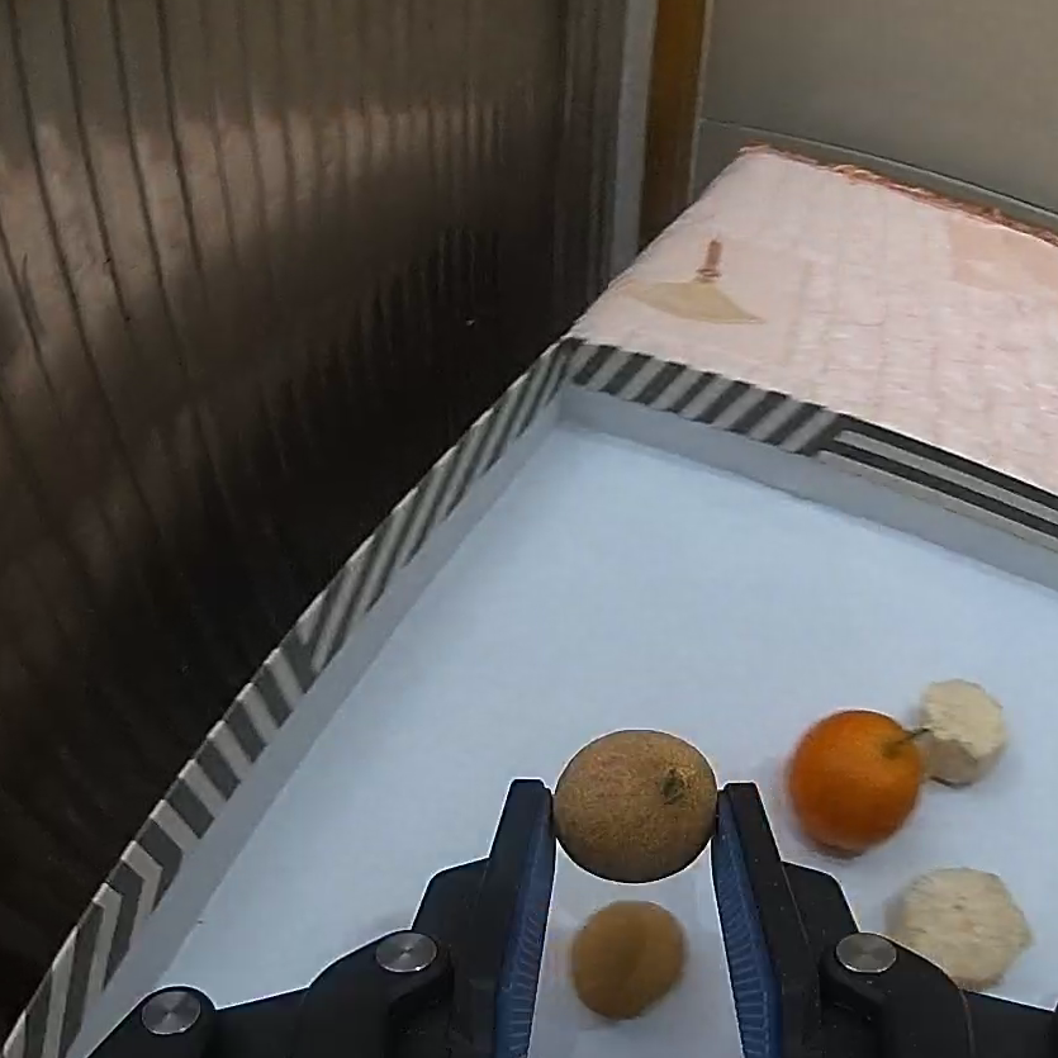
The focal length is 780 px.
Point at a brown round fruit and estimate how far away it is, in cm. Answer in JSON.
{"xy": [635, 800], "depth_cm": 11.1}
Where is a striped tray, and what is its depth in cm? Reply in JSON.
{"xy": [627, 399], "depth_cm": 26.0}
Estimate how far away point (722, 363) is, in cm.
32.1
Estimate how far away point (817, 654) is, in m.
0.219
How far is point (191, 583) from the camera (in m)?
0.336
